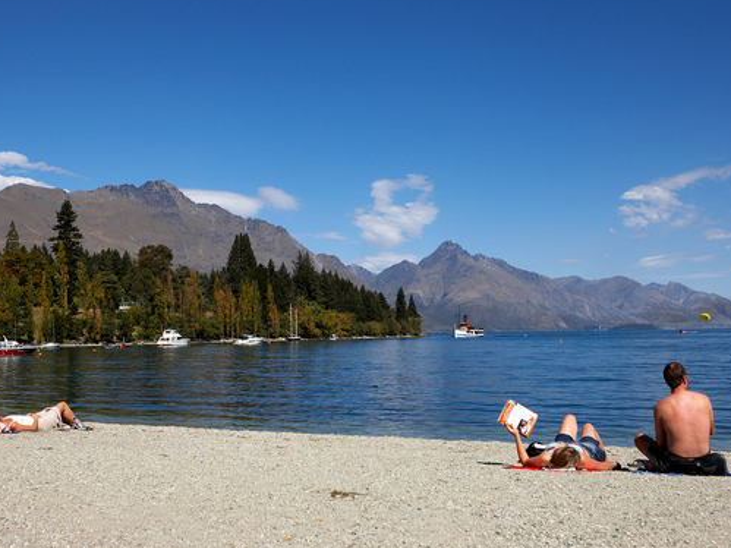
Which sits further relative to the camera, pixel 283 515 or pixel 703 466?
pixel 703 466

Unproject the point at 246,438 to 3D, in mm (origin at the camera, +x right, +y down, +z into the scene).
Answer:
(-4027, 5602, 17572)

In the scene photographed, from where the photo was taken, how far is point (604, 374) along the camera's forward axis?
48.5 meters

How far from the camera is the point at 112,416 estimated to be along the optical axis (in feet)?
81.1

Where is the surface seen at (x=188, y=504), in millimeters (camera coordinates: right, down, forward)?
(-2959, 3857, 8632)

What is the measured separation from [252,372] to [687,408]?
45937 mm

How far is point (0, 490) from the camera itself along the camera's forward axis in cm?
948

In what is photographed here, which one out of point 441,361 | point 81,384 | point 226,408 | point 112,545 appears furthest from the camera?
point 441,361

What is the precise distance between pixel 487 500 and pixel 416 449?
701 cm

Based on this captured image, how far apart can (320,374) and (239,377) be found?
8.10 m

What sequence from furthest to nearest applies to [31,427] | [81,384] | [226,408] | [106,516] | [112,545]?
[81,384]
[226,408]
[31,427]
[106,516]
[112,545]

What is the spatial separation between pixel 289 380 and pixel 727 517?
39.3m

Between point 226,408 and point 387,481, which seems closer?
point 387,481

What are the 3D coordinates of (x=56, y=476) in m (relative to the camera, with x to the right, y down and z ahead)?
(-6.45, 4.25, 10.71)

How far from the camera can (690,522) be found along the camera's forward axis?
7.68 metres

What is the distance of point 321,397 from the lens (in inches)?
1296

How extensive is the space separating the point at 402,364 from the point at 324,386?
2866cm

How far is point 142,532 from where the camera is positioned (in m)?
7.11

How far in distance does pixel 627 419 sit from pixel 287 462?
57.0 ft

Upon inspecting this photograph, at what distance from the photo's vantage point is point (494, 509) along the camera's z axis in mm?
8358

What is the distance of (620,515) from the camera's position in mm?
8026

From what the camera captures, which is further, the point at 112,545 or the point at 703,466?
the point at 703,466

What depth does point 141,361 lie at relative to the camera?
70.1 m
